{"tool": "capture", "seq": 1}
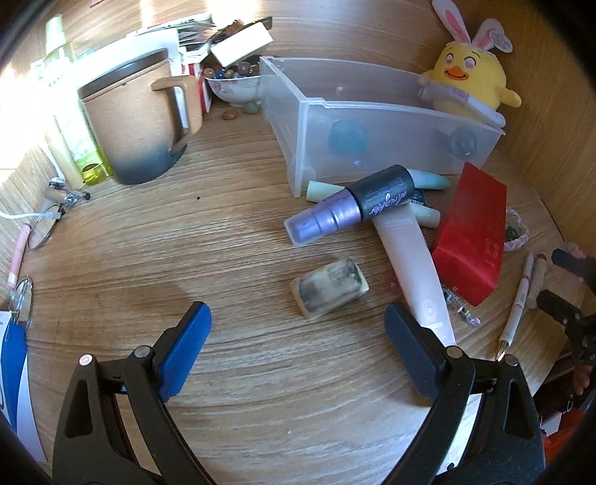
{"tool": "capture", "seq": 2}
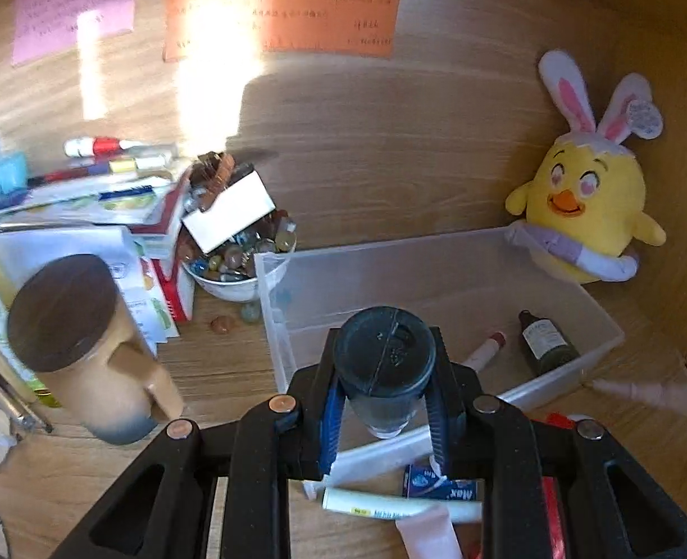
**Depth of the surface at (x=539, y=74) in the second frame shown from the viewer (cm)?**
30.1 centimeters.

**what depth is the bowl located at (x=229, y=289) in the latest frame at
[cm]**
27.4 centimeters.

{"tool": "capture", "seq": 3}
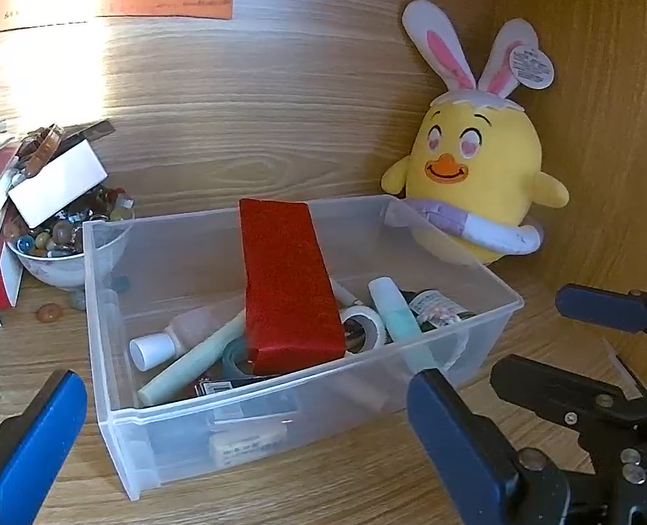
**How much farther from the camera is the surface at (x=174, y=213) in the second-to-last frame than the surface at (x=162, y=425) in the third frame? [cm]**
9.7 centimeters.

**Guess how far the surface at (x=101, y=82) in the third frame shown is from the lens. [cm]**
28.3 centimeters.

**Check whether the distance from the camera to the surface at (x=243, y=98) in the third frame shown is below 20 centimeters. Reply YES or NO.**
NO.

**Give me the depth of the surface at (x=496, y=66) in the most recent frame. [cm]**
38.1 centimeters.

